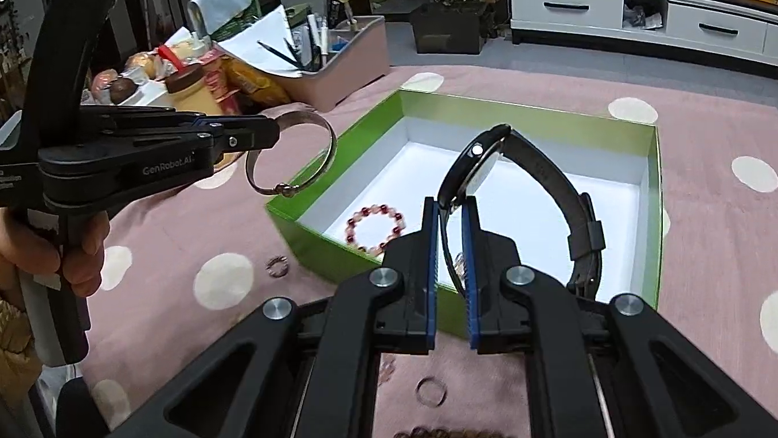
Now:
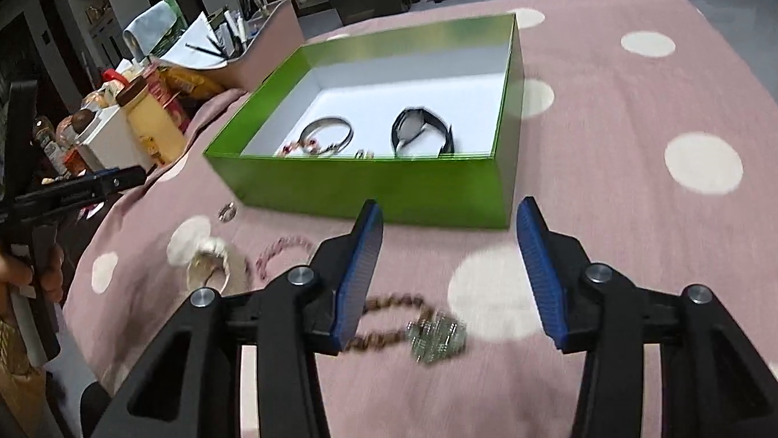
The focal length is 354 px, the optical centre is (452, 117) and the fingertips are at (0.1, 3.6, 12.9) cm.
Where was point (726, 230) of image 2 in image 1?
out of view
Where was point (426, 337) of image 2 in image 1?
out of view
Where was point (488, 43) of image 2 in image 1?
[618, 149]
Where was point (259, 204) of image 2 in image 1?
[320, 272]
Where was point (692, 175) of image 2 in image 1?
out of view
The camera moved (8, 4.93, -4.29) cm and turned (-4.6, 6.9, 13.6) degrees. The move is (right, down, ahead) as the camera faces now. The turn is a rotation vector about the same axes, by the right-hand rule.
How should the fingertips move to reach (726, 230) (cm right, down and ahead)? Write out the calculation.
Same point in image 1: out of view, so can't triangulate
Estimated depth ≈ 18.1 cm
Right of the camera ≈ 19.0 cm
Down from the camera ≈ 7.8 cm
Offset = (right, down, depth) − fingertips = (19.0, 7.8, 18.1) − (0.1, 3.6, 12.9) = (18.9, 4.2, 5.2) cm
Would the fingertips close on that exact spot? no
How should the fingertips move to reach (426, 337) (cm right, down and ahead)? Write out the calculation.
Same point in image 1: out of view, so can't triangulate
Estimated depth ≈ 17.5 cm
Right of the camera ≈ -1.5 cm
Down from the camera ≈ 12.7 cm
Offset = (right, down, depth) − fingertips = (-1.5, 12.7, 17.5) − (0.1, 3.6, 12.9) = (-1.6, 9.1, 4.6) cm
Would the fingertips close on that exact spot? no
